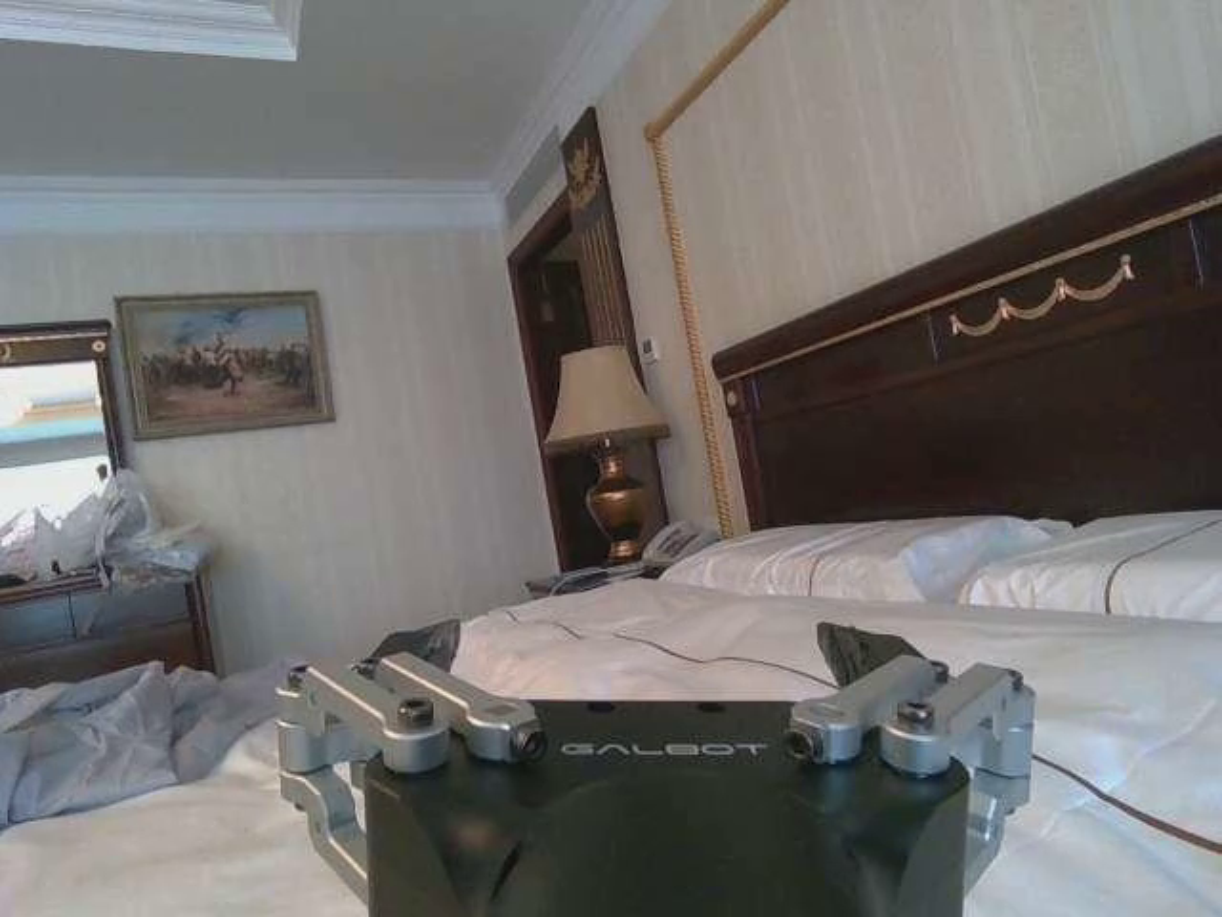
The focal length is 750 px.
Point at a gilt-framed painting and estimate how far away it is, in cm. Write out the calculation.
Location: (218, 362)
Opposite edges: (218, 295), (232, 430)
Apparent size = √((232 − 218)² + (430 − 295)²) = 136 px
Actual size ≈ 60.2 cm
Depth = focal length × actual size ÷ apparent size = 750 × 60.2 ÷ 136 = 332.0 cm
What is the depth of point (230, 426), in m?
3.246
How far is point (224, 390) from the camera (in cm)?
325.2
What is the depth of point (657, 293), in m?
2.567
